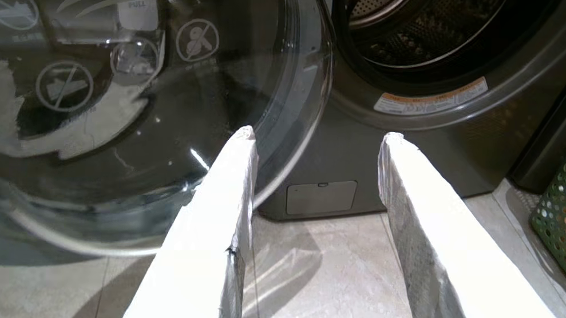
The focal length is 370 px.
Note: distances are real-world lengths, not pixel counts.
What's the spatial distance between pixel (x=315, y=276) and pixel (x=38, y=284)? Roughly 24.8 inches in a straight line.
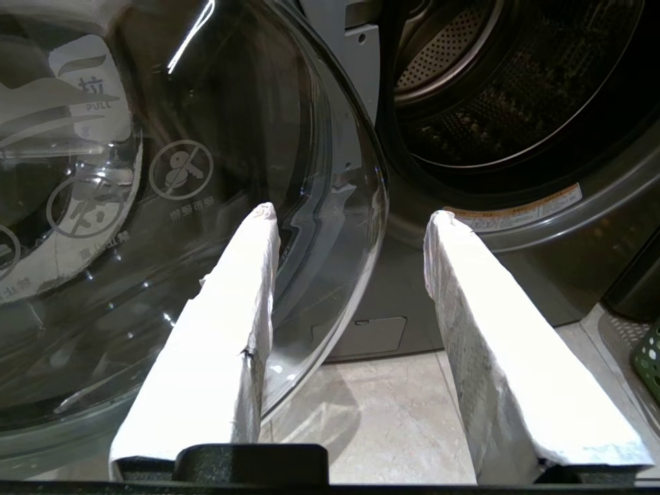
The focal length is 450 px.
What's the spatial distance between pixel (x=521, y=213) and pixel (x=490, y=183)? Roughly 2.6 inches in a straight line.
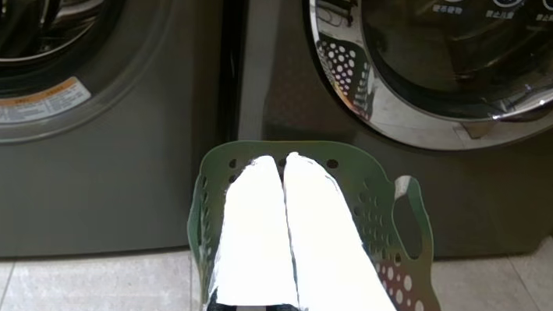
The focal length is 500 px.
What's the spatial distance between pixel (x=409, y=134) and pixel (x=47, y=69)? Roughly 22.2 inches in a straight line.
